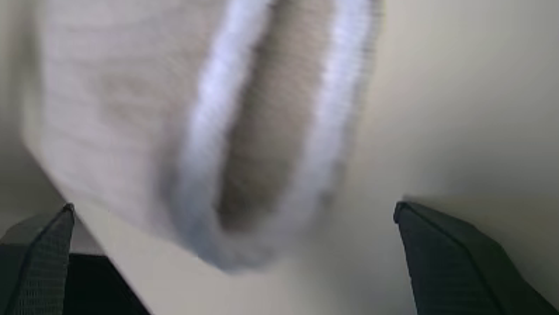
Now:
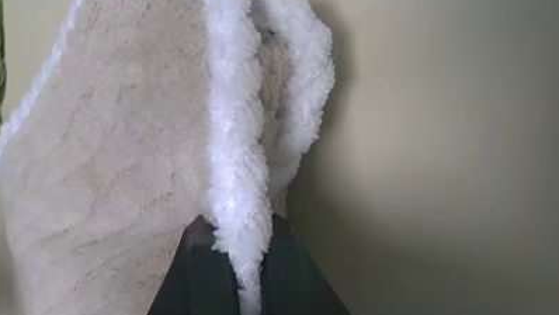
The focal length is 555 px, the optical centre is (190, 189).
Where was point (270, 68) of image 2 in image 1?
moved
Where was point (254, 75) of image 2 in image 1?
moved
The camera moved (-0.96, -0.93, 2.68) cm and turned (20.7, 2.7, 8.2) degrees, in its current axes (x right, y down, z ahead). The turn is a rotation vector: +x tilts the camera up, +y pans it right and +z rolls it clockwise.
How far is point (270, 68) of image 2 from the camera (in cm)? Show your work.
In image 1: it moved, so can't triangulate
Depth by eye ~ 11.7 cm
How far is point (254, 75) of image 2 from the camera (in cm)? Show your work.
In image 1: it moved, so can't triangulate
Depth by eye ~ 10.9 cm
